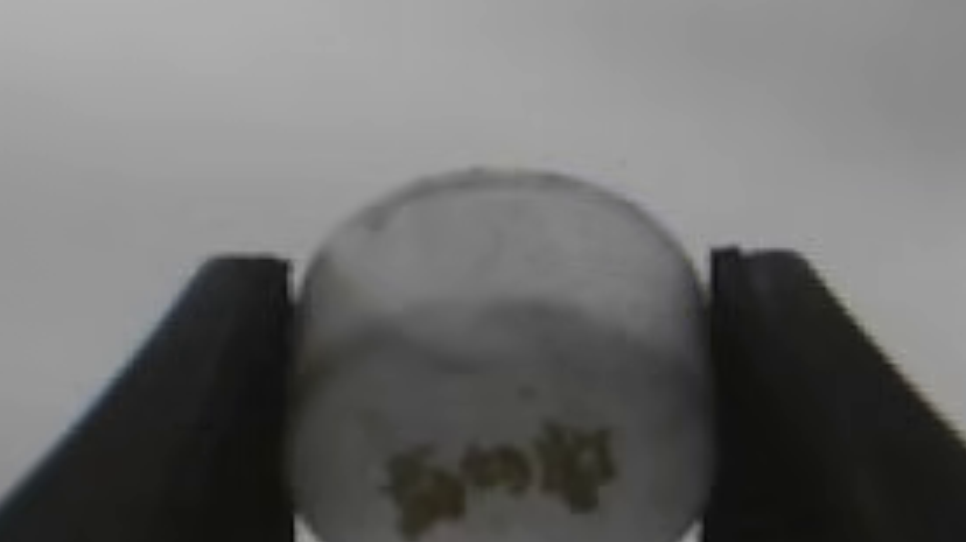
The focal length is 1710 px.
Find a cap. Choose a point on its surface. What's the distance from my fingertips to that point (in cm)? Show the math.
Where the fingertips would meet: pixel (505, 391), depth ≈ 12.1 cm
Cap: pixel (498, 389), depth ≈ 10.7 cm
Forward = object depth - fingertip depth = 10.7 - 12.1 = -1.4 cm
Right of the fingertips ≈ 0.0 cm
Down from the fingertips ≈ -0.3 cm
Straight-line distance = √(forward² + right² + down²) = √((-1.4)² + 0.0² + (-0.3)²) = 1.4 cm
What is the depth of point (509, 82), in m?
0.25
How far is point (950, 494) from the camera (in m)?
0.09
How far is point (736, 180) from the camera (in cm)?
26.1
